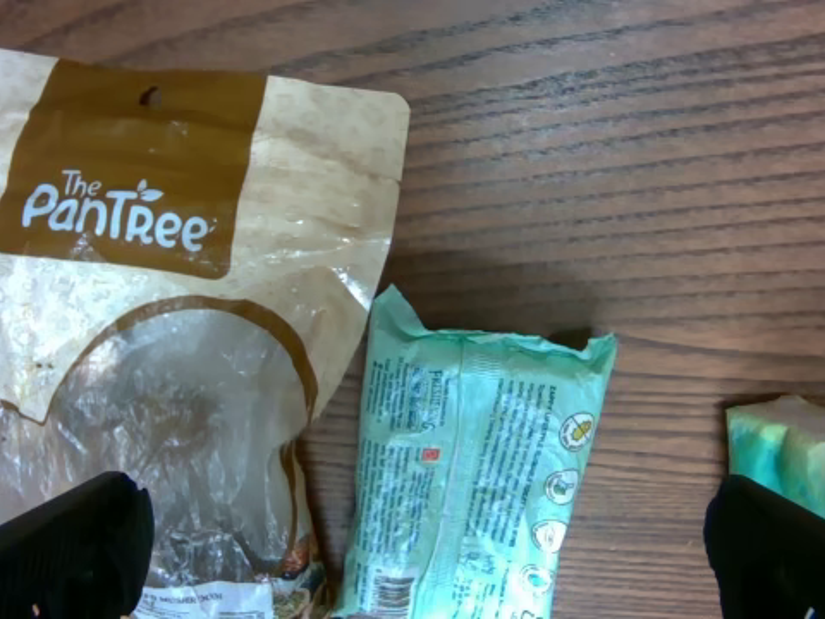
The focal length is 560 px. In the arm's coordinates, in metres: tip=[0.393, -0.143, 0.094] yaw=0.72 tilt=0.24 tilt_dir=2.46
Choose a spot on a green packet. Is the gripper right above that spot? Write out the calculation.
Green packet: pixel (483, 401)
Spot straight below the gripper: (418, 372)
Offset right in the image ≈ 0.020 m
Offset up in the image ≈ -0.009 m
Image right, in the arm's axes = (cos(yaw), sin(yaw)) = (cos(0.72), sin(0.72)) = (0.752, 0.659)
Image up, in the arm's axes = (-sin(yaw), cos(yaw)) = (-0.659, 0.752)
Move = offset right · image right + offset up · image up = 0.020 · (0.752, 0.659) + (-0.009) · (-0.659, 0.752) = (0.021, 0.006) m
New position = tip + move = (0.393, -0.143) + (0.021, 0.006) = (0.414, -0.137) m
Length of the move = √(0.021² + 0.006²) = 0.022 m
Lined up (within 0.02 m)? 0.022 ≥ 0.02, so no
